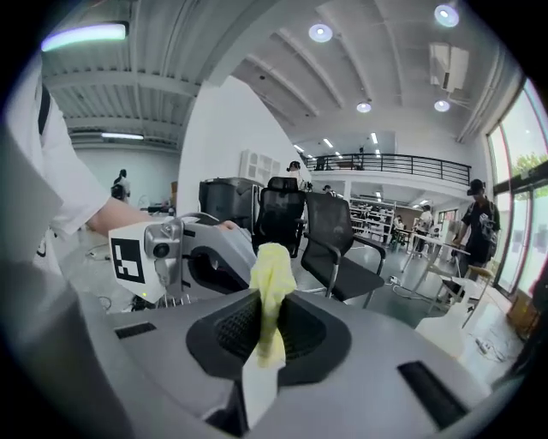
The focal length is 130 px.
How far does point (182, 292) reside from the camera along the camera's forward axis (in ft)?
0.435

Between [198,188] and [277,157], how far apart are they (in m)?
2.355

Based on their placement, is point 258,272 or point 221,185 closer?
point 258,272

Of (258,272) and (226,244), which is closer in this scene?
(258,272)

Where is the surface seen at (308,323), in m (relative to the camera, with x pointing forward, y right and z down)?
(0.067, 0.021, 0.061)

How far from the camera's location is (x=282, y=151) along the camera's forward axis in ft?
10.590

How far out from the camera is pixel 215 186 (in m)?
1.332

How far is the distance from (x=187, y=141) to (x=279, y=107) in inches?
241.20

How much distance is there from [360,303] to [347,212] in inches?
36.85

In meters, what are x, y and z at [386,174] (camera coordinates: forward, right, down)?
(3.864, 4.328, -1.909)

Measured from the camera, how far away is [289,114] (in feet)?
17.796

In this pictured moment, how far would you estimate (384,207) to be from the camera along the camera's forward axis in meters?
4.334

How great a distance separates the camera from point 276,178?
1.418m

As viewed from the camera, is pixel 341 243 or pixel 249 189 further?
pixel 249 189

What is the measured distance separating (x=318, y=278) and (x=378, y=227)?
18.162 feet

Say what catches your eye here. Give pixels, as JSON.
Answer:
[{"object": "cloth", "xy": [270, 288]}]

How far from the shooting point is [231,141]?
2.225 m

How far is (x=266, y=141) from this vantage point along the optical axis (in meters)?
2.828
